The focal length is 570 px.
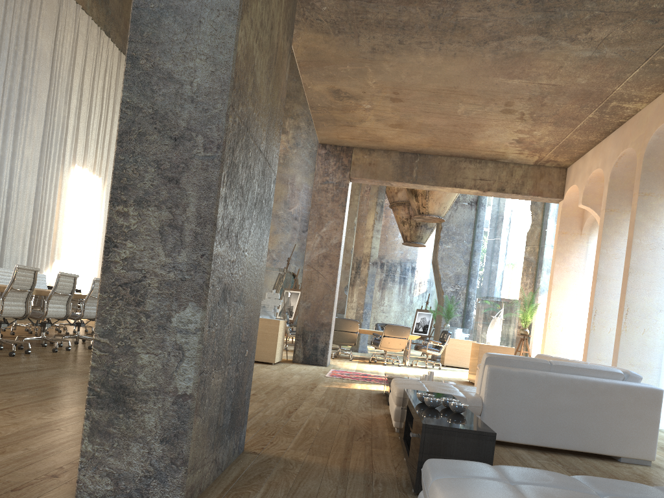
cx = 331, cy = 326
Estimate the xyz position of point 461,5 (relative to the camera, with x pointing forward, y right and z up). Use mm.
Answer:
(5254, 1193, 2955)

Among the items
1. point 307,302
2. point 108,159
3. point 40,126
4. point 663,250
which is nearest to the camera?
point 663,250

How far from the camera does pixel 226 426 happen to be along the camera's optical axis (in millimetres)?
2853

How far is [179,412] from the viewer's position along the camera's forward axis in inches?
89.1

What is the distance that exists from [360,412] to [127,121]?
3630 mm

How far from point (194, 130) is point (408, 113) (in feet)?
21.1

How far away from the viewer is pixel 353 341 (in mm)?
12143

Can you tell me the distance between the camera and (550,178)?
967 cm

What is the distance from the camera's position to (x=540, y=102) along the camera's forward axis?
7.14 metres

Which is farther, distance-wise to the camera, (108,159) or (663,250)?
(108,159)

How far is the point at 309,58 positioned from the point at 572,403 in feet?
16.0

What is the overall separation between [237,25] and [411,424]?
2.57m

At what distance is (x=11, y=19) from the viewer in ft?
43.3

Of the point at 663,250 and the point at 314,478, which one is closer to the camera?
the point at 314,478

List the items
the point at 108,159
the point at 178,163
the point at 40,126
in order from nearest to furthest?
1. the point at 178,163
2. the point at 40,126
3. the point at 108,159

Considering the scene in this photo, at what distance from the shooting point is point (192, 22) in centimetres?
225

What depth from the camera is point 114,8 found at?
1810 cm

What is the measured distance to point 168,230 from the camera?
226 cm

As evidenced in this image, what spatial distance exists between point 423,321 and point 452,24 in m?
14.0

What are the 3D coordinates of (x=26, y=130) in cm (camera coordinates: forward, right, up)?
(1422, -761, 489)

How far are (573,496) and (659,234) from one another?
6.15 m

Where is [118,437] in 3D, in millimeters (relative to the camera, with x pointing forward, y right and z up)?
(2279, -852, -445)

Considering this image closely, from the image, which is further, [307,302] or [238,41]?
[307,302]
